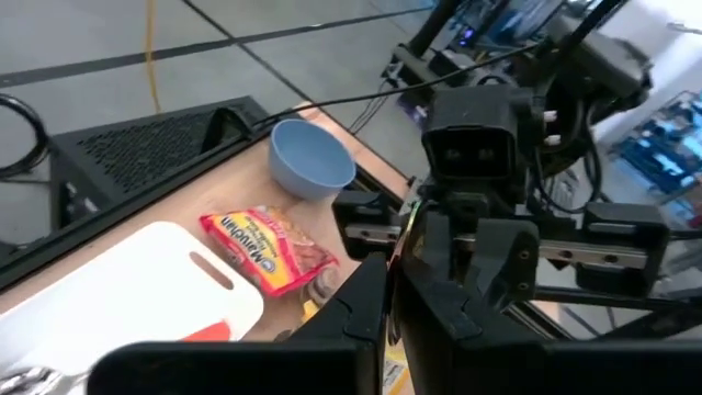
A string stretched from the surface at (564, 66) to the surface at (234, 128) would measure 50 centimetres.
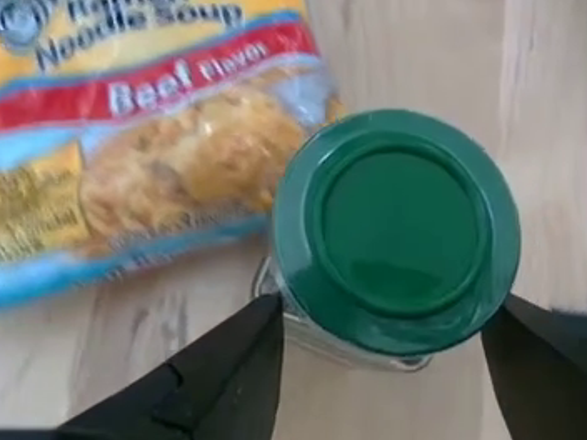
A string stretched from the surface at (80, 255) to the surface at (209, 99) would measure 6 centimetres.
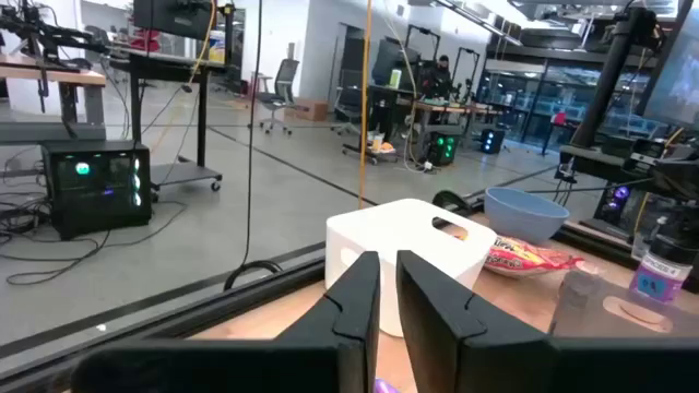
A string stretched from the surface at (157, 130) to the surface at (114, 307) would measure 266 centimetres.
